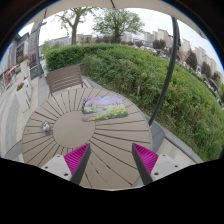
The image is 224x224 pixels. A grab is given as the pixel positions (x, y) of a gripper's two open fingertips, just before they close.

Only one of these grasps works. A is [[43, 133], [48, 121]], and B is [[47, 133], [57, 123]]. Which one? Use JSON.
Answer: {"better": "A", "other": "slips"}

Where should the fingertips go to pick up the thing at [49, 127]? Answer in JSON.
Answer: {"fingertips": [[41, 131], [50, 122]]}

